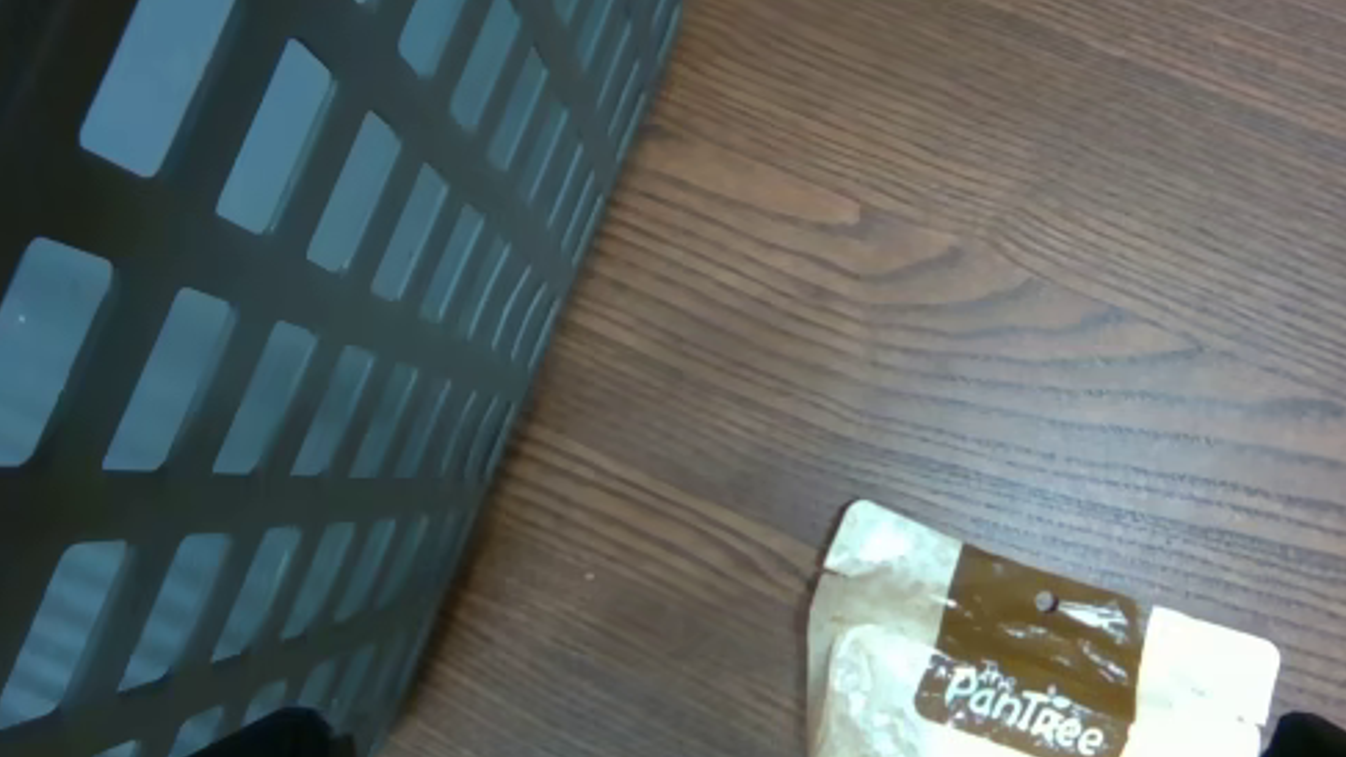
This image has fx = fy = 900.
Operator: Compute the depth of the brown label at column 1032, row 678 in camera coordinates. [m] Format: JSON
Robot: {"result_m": 0.302}
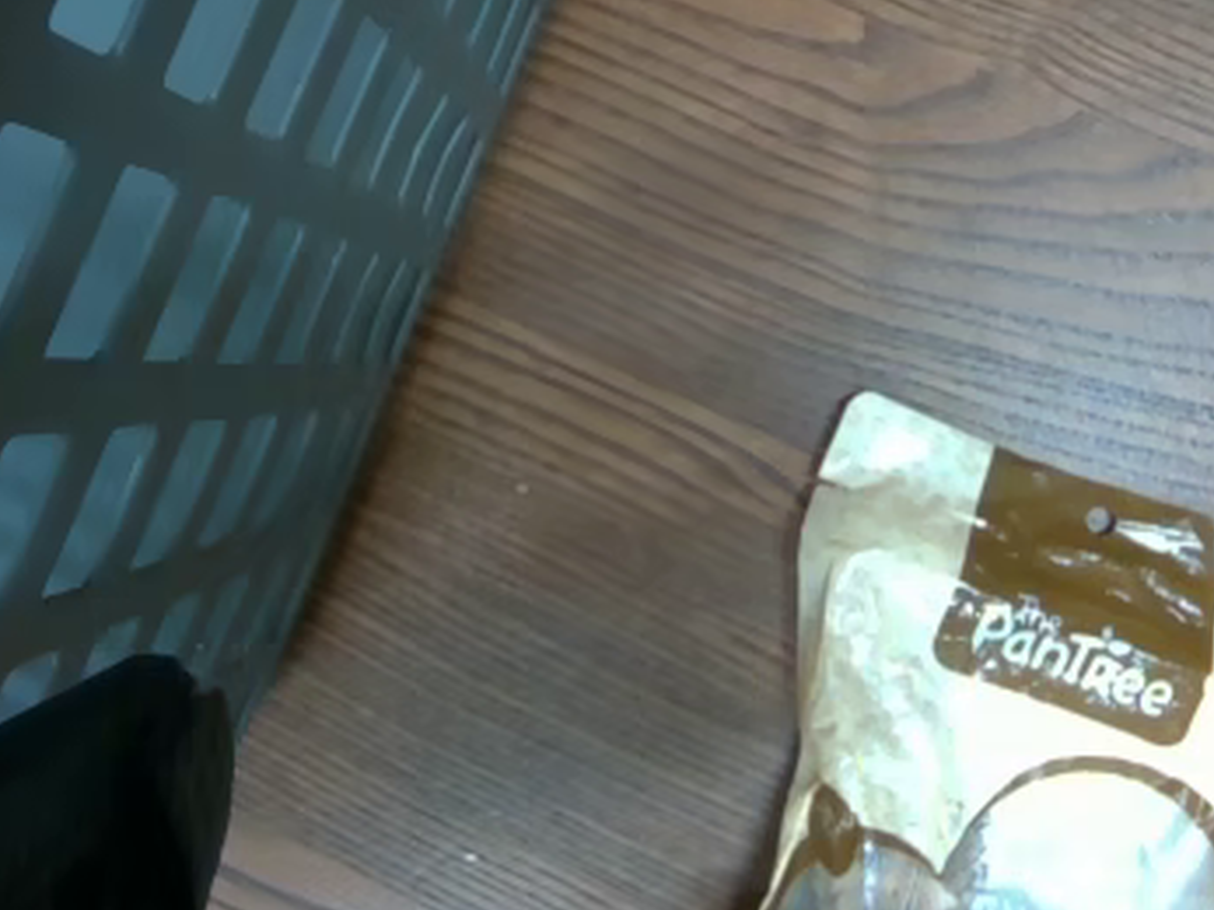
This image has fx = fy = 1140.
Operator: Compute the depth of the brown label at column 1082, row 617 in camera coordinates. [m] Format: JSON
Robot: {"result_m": 0.302}
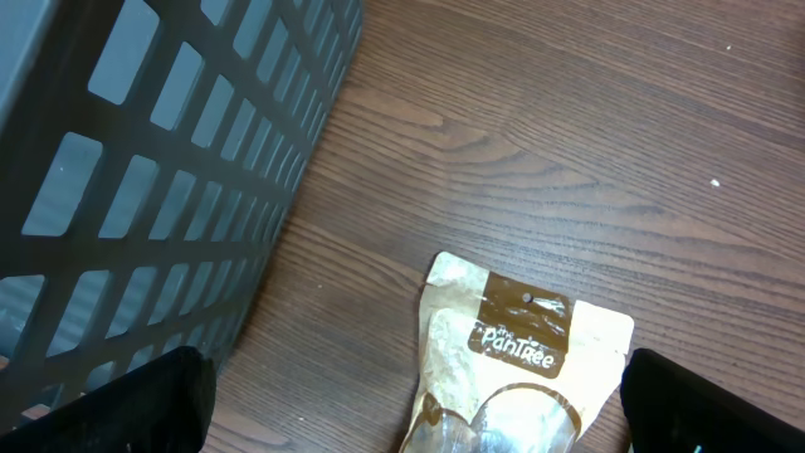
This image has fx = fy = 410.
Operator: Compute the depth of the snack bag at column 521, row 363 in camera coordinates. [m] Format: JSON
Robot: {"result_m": 0.300}
